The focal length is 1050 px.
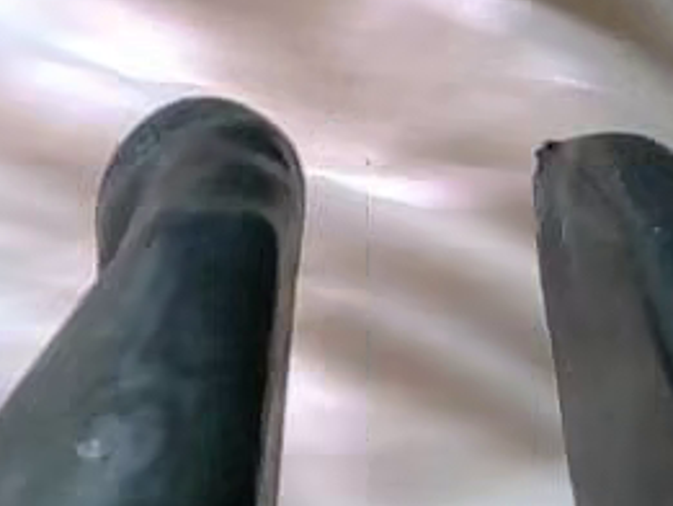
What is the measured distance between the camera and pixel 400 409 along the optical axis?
5.48 inches

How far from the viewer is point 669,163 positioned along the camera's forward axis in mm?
85

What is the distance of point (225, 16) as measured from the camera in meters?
0.173

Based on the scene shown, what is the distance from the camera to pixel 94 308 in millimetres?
67

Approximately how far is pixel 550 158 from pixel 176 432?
56mm

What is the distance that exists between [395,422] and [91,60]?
7.4 cm

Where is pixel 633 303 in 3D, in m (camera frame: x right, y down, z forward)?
(0.021, 0.003, 0.073)

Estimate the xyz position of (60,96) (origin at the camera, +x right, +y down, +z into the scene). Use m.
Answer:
(-0.042, -0.024, 0.156)

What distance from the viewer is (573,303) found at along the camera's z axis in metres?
0.089

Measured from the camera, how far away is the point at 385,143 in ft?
0.556

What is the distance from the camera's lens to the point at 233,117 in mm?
93

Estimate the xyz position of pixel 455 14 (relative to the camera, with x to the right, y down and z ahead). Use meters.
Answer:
(0.021, -0.043, 0.183)

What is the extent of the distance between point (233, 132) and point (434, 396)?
0.210ft

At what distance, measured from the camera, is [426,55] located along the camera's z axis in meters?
0.178

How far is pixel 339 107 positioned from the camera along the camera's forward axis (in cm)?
17.1
